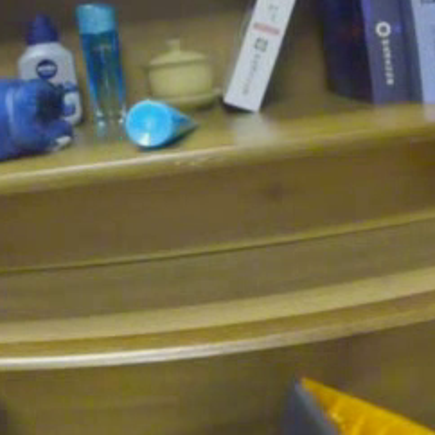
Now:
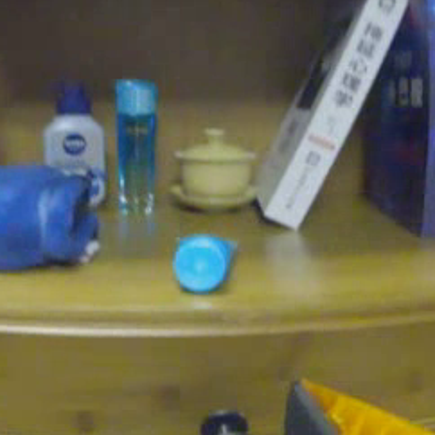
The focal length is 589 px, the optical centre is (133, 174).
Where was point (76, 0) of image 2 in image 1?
out of view
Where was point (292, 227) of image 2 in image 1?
[252, 109]
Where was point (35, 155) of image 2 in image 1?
[9, 78]
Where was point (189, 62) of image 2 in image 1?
out of view
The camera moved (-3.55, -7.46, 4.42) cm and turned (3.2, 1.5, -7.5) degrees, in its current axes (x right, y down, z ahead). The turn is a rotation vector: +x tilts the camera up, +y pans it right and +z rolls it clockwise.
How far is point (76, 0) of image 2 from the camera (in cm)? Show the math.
Same point in image 1: out of view, so can't triangulate
Depth by eye ≈ 65.0 cm
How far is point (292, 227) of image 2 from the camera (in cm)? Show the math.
Same point in image 1: (252, 109)
Lens distortion: too large to triangulate
Depth by eye ≈ 50.8 cm
